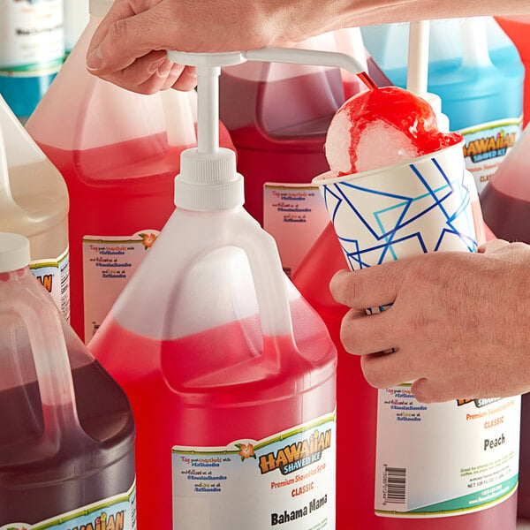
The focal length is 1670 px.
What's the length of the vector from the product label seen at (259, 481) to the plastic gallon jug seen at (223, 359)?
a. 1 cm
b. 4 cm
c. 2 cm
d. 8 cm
d
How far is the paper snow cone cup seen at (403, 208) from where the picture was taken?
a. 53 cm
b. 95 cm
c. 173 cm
b
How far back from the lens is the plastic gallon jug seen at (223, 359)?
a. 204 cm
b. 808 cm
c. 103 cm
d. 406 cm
c
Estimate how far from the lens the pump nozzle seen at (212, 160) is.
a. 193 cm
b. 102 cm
b
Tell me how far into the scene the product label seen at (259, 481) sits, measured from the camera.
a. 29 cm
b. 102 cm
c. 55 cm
b
